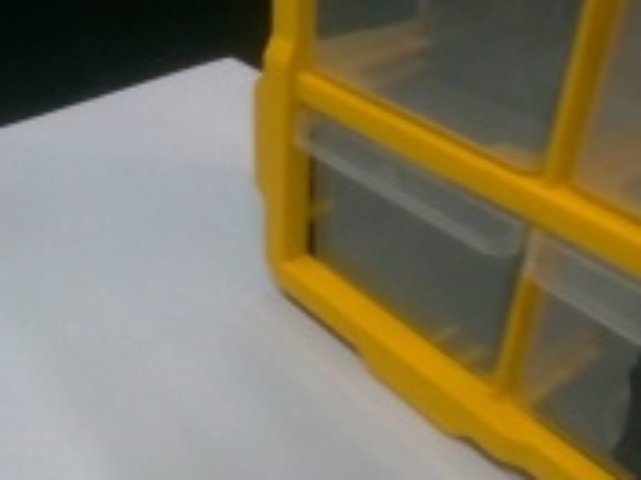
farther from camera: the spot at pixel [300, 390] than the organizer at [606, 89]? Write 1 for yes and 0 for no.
1
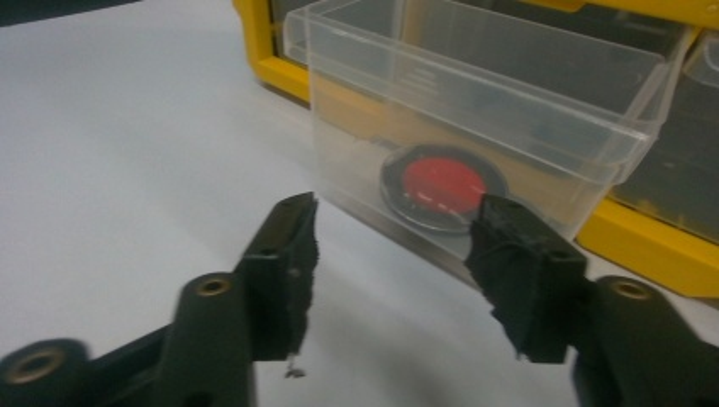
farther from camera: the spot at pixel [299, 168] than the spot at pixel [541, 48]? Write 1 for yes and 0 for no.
1
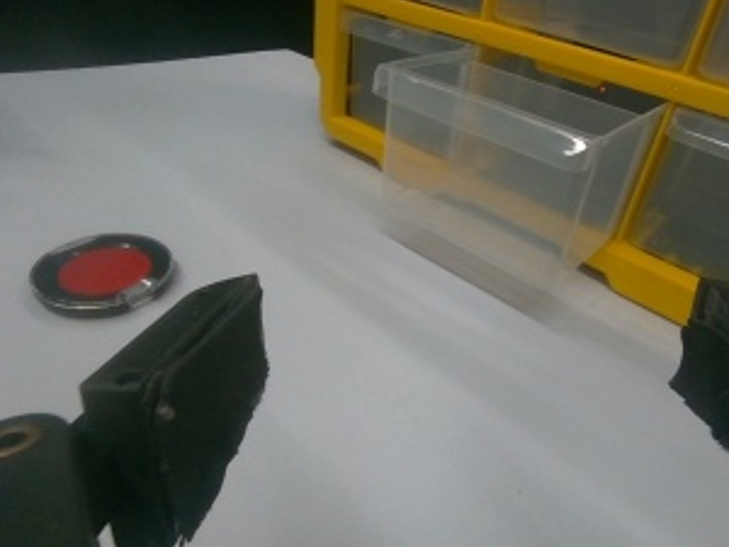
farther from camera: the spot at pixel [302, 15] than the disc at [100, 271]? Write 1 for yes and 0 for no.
1
